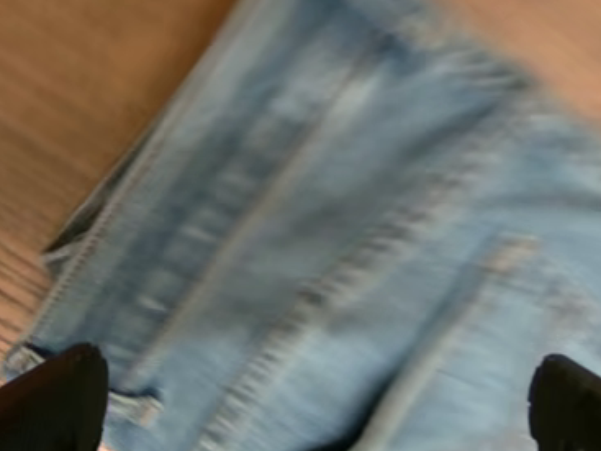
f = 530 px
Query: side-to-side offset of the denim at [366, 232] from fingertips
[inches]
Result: right by 0.7 inches
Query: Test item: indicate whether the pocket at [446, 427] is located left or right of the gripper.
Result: right
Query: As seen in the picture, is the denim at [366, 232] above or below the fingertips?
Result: above
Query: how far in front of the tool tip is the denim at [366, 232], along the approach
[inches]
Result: 4.3 inches
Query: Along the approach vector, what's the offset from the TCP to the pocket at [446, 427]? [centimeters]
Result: 8.6 centimeters
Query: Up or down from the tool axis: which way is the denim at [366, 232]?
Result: down
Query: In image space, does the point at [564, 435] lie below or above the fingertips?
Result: below
